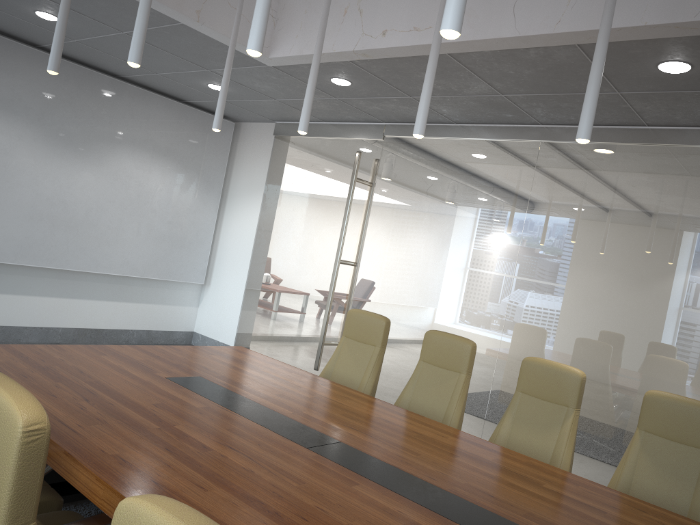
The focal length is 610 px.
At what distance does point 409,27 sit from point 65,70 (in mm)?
4591

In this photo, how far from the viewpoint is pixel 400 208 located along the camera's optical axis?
7.15m

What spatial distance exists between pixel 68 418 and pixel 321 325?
16.8ft

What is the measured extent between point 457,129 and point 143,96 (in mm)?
4142

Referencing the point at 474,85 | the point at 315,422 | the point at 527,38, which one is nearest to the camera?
the point at 315,422

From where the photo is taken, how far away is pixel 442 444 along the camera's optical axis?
342cm

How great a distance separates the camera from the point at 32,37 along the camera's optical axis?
6620mm

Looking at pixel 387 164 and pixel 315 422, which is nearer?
pixel 315 422

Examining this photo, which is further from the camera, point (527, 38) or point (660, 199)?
point (660, 199)

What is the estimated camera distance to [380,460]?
2.95 m

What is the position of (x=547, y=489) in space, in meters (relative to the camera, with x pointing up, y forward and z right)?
(-1.13, 3.01, 0.98)

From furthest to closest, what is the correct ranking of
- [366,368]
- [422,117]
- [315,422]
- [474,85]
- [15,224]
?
[15,224] > [474,85] > [366,368] > [422,117] > [315,422]

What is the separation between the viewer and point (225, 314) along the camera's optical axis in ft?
29.5

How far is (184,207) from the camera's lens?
28.5 feet

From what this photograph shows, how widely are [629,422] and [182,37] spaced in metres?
5.29

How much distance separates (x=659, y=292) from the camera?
5304 mm

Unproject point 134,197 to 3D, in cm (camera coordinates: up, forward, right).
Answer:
(86, 807, -287)

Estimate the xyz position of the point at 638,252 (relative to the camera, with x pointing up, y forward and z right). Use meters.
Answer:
(0.09, 5.45, 2.59)

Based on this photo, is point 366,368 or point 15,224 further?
point 15,224

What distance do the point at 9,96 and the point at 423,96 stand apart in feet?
17.4

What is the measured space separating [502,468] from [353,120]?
5.33 meters

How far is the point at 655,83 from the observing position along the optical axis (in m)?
4.43

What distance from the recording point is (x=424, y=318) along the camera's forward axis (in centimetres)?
678
